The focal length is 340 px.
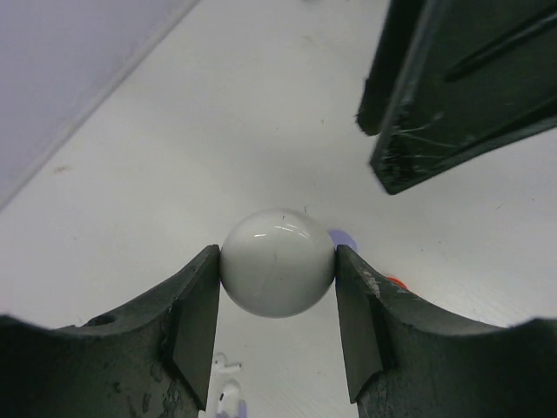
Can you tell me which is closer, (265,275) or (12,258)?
(265,275)

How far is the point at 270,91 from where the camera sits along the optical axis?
48.4cm

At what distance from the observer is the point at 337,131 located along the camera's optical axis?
43.7cm

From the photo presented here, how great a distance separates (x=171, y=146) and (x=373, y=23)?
344mm

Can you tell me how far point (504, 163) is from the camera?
1.237 ft

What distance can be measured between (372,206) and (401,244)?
0.174 feet

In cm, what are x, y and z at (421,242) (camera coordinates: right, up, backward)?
(14.8, -3.7, -36.4)

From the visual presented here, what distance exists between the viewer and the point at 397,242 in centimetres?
37.0

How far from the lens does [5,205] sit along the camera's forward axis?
0.508 m

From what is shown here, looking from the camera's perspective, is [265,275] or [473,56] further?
[265,275]

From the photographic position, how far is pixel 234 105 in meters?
0.489

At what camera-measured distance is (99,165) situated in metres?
0.499

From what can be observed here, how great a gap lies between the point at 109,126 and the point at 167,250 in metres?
0.241

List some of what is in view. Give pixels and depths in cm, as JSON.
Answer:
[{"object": "charging case", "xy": [278, 262], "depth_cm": 13.2}]

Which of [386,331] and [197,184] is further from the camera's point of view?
[197,184]

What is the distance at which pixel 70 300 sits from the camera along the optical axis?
427 millimetres

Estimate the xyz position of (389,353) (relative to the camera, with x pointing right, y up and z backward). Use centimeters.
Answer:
(2.4, -3.3, -7.7)
